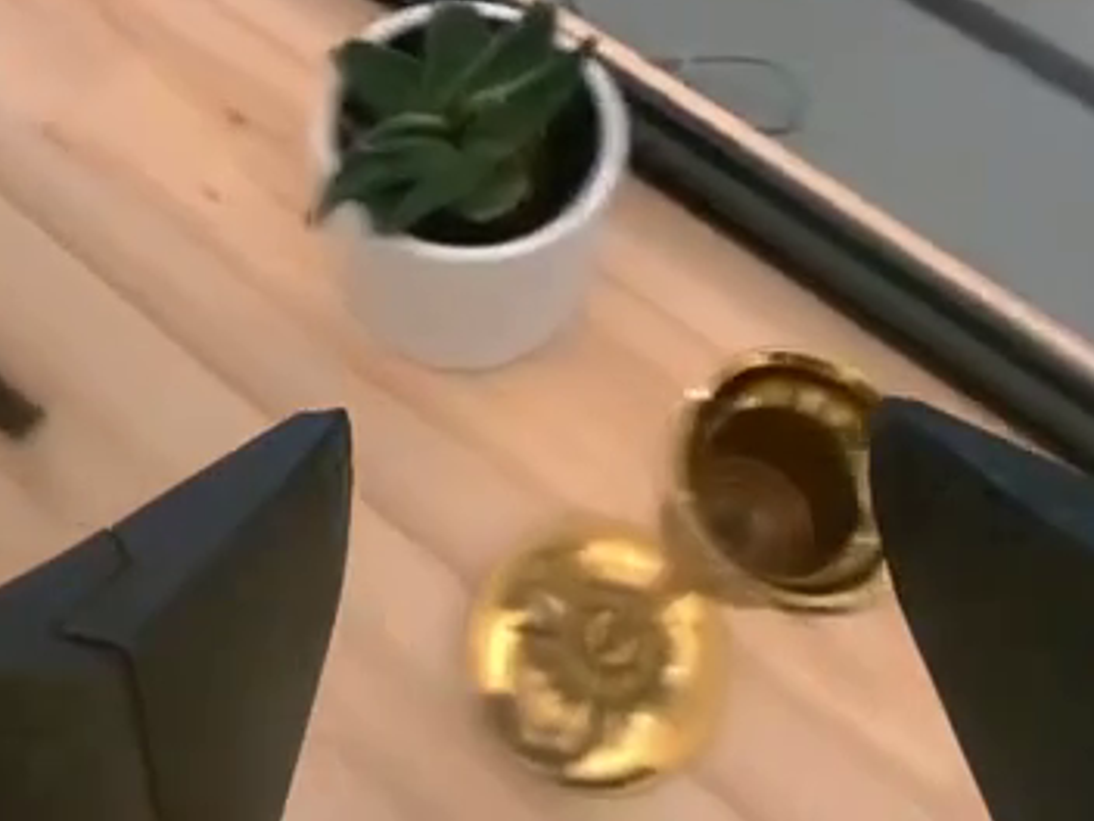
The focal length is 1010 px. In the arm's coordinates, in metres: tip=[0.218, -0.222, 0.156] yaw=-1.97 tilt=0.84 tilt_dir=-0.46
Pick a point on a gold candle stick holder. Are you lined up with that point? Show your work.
Gold candle stick holder: pixel (592, 639)
Going straight down, the gripper lands at: (527, 644)
Error right in the image ≈ 0.017 m
Error up in the image ≈ 0.002 m
Image right, in the arm's axes = (cos(yaw), sin(yaw)) = (cos(-1.97), sin(-1.97)) = (-0.389, -0.921)
Image up, in the arm's axes = (-sin(yaw), cos(yaw)) = (0.921, -0.389)
Move = error right × image right + error up × image up = 0.017 × (-0.389, -0.921) + 0.002 × (0.921, -0.389) = (-0.005, -0.016) m
Target = tip + move = (0.218, -0.222) + (-0.005, -0.016) = (0.213, -0.238) m
Distance to move = √((-0.005)² + (-0.016)²) = 0.017 m
Lined up (within 0.02 m)? 0.017 < 0.02, so yes
